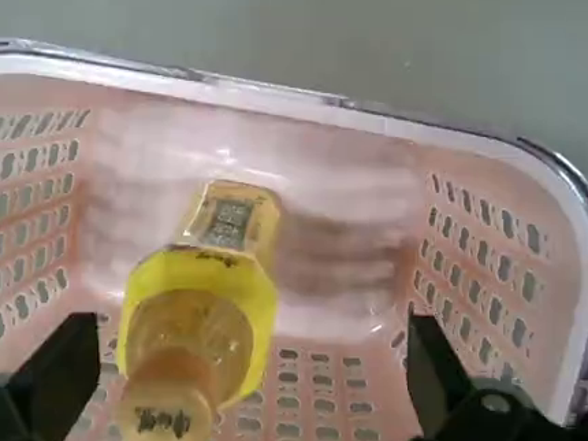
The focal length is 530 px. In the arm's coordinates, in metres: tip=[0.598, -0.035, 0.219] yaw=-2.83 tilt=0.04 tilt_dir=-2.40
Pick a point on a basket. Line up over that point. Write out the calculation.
Basket: pixel (22, 169)
Where the gripper would land: (266, 202)
Offset right in the image ≈ -0.132 m
Offset up in the image ≈ 0.026 m
Image right, in the arm's axes = (cos(yaw), sin(yaw)) = (cos(-2.83), sin(-2.83)) = (-0.952, -0.307)
Image up, in the arm's axes = (-sin(yaw), cos(yaw)) = (0.307, -0.952)
Move = offset right × image right + offset up × image up = -0.132 × (-0.952, -0.307) + 0.026 × (0.307, -0.952) = (0.134, 0.016) m
Target = tip + move = (0.598, -0.035) + (0.134, 0.016) = (0.732, -0.019) m
Length of the move = √(0.134² + 0.016²) = 0.135 m
Lined up to begin with (within 0.02 m)? 0.135 ≥ 0.02, so no
